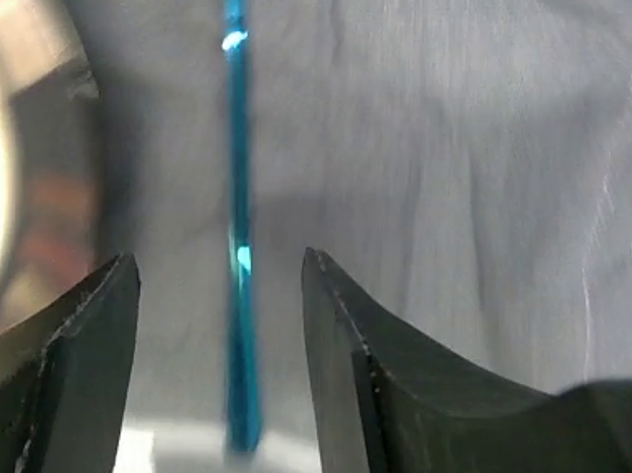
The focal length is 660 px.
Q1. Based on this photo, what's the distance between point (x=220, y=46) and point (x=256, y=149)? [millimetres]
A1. Approx. 30 millimetres

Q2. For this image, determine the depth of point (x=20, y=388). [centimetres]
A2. Approx. 7.4 centimetres

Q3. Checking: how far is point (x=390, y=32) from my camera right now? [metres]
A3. Approx. 0.170 metres

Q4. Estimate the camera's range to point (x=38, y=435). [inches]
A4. Approx. 3.1 inches

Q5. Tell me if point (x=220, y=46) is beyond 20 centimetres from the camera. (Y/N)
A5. N

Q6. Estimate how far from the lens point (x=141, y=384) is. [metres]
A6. Approx. 0.211 metres

